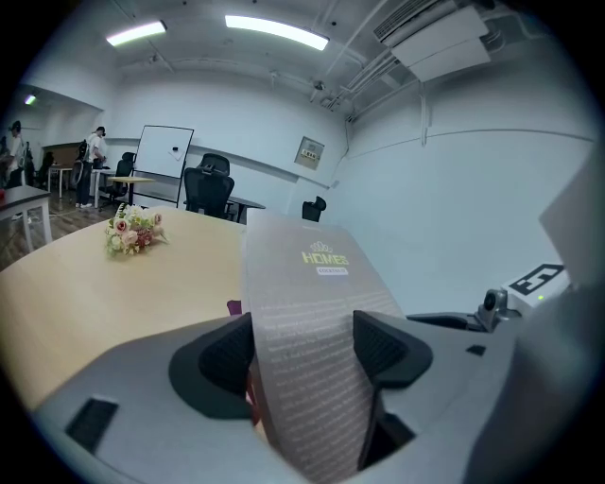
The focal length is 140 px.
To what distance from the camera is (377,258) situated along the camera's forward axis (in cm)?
143.9

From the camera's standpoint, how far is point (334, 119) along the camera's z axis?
7.505ft

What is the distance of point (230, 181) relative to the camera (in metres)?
1.197

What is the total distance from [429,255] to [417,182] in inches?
28.45

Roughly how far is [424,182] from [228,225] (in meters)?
1.635

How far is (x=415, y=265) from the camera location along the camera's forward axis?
3.355ft

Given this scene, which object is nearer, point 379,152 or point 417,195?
point 417,195

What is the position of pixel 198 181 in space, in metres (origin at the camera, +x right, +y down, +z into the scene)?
(-0.984, -0.576, 1.091)

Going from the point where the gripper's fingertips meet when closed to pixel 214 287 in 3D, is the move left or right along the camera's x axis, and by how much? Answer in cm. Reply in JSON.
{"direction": "left", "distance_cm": 19.5}

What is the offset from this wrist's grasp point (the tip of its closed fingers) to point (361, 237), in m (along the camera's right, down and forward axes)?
(0.737, -0.127, 1.634)

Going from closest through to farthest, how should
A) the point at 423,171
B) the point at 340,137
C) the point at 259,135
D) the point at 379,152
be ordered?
the point at 423,171, the point at 379,152, the point at 259,135, the point at 340,137

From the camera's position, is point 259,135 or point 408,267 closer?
point 408,267

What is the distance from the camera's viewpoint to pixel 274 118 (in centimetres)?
206.7

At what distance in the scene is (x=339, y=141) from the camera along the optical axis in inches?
97.32

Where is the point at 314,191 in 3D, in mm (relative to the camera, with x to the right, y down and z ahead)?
(221, -1055, 2773)

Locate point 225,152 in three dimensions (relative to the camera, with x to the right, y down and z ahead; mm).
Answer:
(-1403, -1640, 2119)

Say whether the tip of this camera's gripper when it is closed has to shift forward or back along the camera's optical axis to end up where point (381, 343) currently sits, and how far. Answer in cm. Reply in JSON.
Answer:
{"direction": "back", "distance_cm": 5.0}

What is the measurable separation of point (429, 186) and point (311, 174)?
6.791 feet

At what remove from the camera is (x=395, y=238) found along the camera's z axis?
1272 millimetres

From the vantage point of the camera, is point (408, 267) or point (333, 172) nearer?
point (408, 267)

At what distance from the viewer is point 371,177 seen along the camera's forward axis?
5.735 ft

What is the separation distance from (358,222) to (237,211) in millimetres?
1956

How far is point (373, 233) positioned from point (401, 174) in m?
0.750

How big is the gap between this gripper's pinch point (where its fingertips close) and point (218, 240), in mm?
495

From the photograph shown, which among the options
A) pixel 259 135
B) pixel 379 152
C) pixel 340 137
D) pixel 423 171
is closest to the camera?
pixel 423 171

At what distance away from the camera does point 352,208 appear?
6.736 feet

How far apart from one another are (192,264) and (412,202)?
163.2 centimetres
